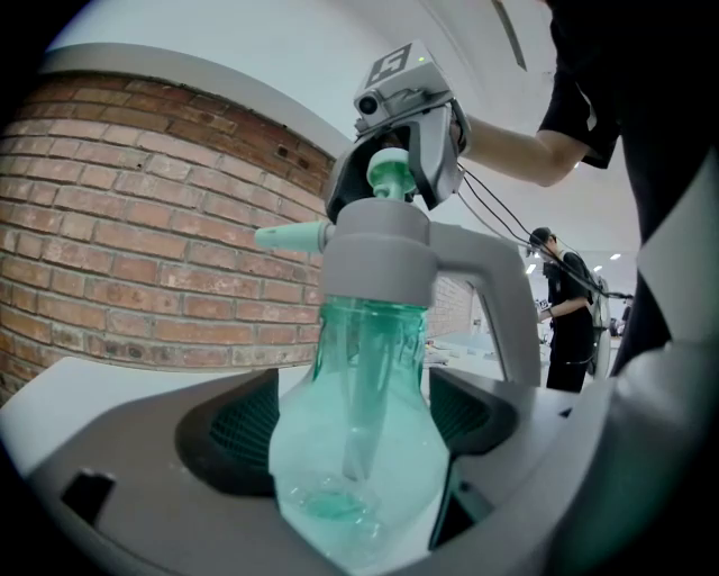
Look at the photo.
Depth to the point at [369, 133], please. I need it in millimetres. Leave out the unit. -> 138
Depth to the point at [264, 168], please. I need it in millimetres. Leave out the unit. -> 375
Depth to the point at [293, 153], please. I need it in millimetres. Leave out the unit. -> 427
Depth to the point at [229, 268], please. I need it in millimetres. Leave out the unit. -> 341
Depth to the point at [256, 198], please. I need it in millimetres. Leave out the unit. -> 373
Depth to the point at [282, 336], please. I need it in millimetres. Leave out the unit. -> 437
